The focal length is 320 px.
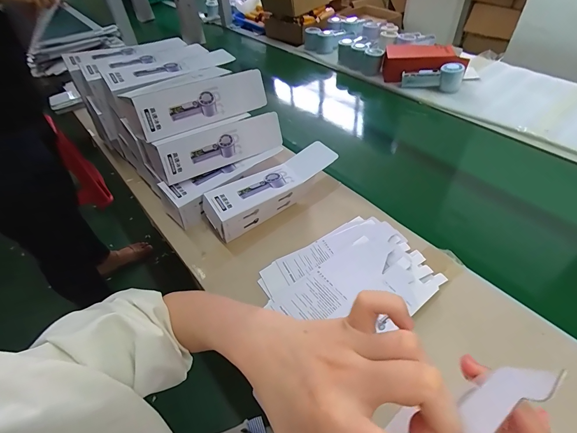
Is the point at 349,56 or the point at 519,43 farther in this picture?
the point at 519,43

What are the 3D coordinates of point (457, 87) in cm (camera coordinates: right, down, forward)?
(47.3, -36.0, 88.7)

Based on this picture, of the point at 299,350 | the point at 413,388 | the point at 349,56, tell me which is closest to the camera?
the point at 413,388

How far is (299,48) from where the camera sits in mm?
1216

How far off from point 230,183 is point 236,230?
3.30 inches

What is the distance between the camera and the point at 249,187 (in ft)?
1.830

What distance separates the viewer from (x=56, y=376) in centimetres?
22.3

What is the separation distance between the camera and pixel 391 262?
0.497 m

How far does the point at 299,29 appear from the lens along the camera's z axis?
122.0 centimetres

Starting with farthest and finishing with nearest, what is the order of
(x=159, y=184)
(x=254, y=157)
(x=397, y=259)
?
1. (x=254, y=157)
2. (x=159, y=184)
3. (x=397, y=259)

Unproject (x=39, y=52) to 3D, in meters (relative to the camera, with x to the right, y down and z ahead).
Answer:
(-0.860, -0.566, 1.096)

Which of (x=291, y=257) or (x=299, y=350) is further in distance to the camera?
(x=291, y=257)

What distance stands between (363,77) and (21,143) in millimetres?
1009

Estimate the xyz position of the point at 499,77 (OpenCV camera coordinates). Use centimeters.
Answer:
(63.0, -41.5, 95.0)

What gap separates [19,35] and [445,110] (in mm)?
1027

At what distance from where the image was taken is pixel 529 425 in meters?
0.146

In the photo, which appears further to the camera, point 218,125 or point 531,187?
point 531,187

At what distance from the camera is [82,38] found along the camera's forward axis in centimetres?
112.0

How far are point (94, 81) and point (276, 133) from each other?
1.126 feet

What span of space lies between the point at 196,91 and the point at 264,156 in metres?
0.173

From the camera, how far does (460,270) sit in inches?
19.84

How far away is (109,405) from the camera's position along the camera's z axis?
0.243 meters

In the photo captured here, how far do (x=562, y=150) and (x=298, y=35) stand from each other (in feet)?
3.181
